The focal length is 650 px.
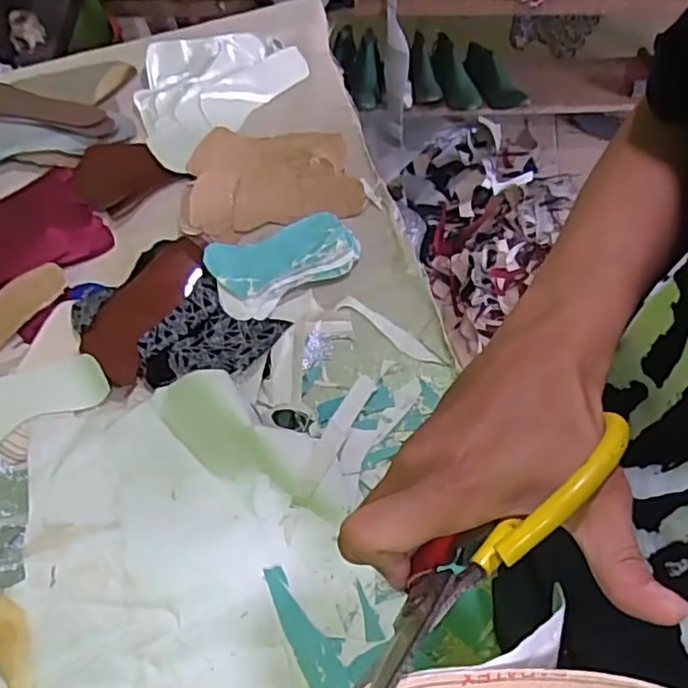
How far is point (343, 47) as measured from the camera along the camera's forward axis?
1.667 meters

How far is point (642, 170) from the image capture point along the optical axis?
346 millimetres

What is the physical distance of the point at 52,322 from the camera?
2.680 ft

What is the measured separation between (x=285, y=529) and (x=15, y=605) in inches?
10.49

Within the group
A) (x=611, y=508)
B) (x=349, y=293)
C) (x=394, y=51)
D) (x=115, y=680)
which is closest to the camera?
(x=611, y=508)

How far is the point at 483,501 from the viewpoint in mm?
249

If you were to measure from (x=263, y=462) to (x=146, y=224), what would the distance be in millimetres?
362

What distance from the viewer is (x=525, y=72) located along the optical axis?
1.739 meters

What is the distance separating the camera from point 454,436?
270 millimetres

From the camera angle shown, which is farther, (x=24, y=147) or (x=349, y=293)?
(x=24, y=147)

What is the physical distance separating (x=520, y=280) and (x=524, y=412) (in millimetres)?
1464

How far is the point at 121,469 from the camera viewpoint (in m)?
0.707

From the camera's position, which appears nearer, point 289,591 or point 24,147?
point 289,591

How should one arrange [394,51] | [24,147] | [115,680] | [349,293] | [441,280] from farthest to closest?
[441,280] > [394,51] > [24,147] > [349,293] > [115,680]

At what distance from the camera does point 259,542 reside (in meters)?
0.666

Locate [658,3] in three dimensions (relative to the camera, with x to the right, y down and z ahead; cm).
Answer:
(59.3, -62.9, 124.7)

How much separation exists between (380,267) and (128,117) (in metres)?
0.422

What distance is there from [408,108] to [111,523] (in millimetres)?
1275

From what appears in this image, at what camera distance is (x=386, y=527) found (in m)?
0.242

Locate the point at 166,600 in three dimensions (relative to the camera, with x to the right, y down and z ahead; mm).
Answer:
(-175, 257, 637)

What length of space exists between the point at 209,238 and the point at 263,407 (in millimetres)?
243

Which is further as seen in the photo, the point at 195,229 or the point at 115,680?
the point at 195,229

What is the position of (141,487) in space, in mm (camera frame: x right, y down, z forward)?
(-212, 156, 697)
